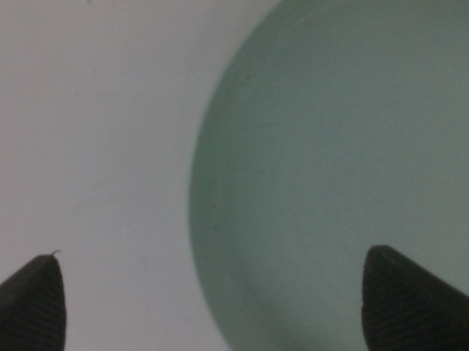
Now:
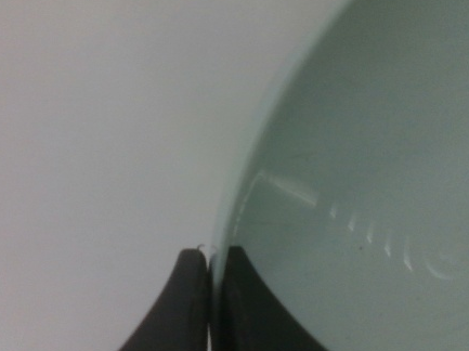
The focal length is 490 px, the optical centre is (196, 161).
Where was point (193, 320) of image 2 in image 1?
on the gripper
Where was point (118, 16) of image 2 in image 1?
out of view
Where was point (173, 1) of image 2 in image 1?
out of view
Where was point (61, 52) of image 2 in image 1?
out of view
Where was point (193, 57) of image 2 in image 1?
out of view
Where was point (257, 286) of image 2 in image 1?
on the gripper
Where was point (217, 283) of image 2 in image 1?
on the gripper
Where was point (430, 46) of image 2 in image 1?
out of view
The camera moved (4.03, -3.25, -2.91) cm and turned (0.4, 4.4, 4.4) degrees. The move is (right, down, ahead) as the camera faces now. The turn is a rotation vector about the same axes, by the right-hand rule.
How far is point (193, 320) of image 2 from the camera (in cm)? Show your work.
Same point in image 1: it moves with the camera, so can't triangulate
Depth by eye: about 8.5 cm
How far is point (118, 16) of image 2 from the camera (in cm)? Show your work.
Same point in image 1: out of view, so can't triangulate
Depth by eye: about 20.5 cm
